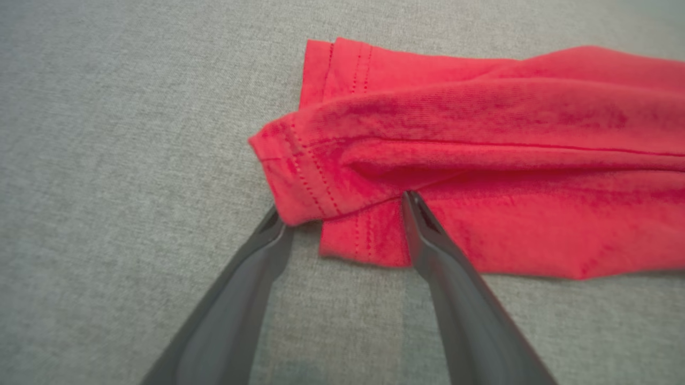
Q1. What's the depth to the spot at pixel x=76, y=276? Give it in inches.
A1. 3.3 in

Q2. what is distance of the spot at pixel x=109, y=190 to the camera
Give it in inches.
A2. 3.8 in

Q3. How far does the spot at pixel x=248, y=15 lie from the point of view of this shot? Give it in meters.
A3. 0.160 m

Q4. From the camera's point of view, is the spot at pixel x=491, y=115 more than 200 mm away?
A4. no

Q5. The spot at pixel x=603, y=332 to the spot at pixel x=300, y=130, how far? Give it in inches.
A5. 5.4 in

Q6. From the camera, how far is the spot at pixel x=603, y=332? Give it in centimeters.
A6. 9.3 cm

